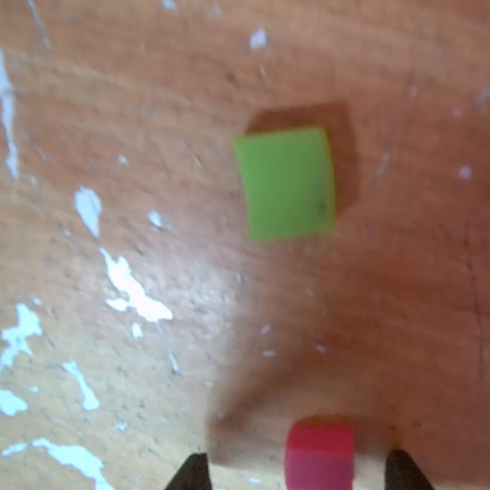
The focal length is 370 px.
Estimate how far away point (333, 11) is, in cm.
6.4
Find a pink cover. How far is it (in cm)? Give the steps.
Pixel: (320, 469)
Endpoints: (284, 463), (354, 466)
Span in the image = √((354 − 284)² + (466 − 463)²) = 70 px
Actual span ≈ 1.7 cm
Depth = focal length × actual span / span in the image = 370 × 1.7 / 70 = 9.0 cm
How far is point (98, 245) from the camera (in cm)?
8.4
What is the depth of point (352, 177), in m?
0.073
